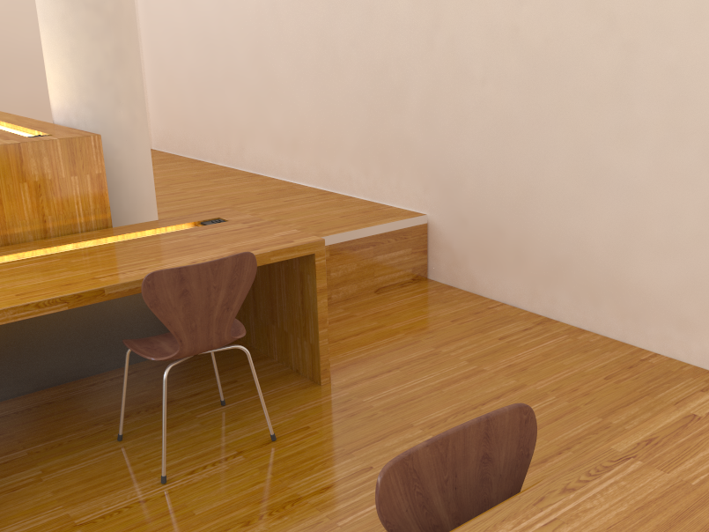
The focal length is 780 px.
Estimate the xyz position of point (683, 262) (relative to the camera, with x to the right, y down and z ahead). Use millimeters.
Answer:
(1356, -13, 3176)

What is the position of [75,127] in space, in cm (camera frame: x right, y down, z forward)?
(-127, -63, 362)

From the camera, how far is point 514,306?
3966 mm

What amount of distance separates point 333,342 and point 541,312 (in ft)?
3.49

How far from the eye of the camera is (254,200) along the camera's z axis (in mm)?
4859

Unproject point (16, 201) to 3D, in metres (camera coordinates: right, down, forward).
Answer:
(-1.29, -0.25, 3.04)

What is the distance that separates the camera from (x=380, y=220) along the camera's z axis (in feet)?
14.0

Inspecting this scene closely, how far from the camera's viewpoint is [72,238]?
3119 millimetres

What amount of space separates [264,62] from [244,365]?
8.99ft

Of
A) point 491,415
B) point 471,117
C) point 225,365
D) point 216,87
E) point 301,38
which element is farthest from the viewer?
point 216,87

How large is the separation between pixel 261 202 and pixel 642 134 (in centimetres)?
238

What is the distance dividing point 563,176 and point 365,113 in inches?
57.8

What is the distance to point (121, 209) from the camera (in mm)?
3746

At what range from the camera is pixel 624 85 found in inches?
127

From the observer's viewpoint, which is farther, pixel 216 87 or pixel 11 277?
pixel 216 87

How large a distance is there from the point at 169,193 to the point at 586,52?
2.88 meters

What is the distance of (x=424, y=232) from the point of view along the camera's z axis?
14.4 feet

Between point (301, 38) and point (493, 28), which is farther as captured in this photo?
point (301, 38)

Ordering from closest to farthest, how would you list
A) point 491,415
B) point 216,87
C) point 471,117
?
point 491,415, point 471,117, point 216,87

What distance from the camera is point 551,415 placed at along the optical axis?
2842mm

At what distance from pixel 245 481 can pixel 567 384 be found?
4.44ft

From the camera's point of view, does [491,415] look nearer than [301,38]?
Yes

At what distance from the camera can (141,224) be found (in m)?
3.32
